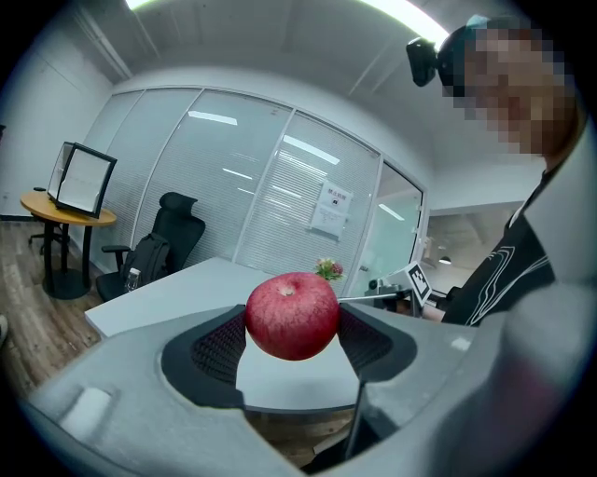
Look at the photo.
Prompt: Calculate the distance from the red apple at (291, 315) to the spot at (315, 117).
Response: 1.77 m.

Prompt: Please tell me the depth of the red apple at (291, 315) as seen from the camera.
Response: 0.07 m.

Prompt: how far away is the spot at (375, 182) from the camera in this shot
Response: 1.42 m.

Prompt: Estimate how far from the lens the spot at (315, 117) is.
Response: 1.23 m.

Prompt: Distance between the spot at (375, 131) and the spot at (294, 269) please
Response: 1.94 m.

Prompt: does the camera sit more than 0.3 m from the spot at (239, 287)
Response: Yes.

